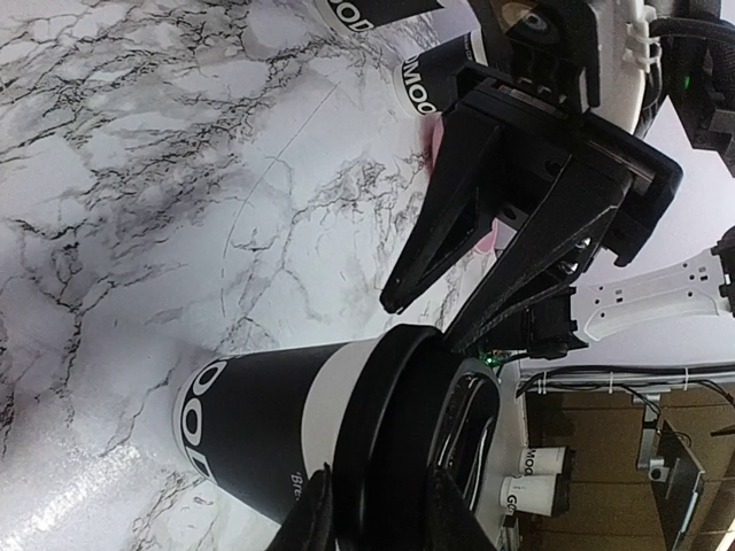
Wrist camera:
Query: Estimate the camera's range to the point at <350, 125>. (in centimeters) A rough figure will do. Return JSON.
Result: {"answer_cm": 29}
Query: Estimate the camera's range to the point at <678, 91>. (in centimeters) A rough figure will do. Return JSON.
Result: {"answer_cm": 15}
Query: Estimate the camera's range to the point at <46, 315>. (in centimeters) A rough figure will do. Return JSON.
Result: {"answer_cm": 11}
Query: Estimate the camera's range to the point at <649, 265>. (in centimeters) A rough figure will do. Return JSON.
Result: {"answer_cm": 57}
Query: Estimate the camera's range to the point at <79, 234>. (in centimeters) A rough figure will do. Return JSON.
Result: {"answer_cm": 12}
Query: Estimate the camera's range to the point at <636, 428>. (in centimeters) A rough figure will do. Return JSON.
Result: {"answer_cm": 223}
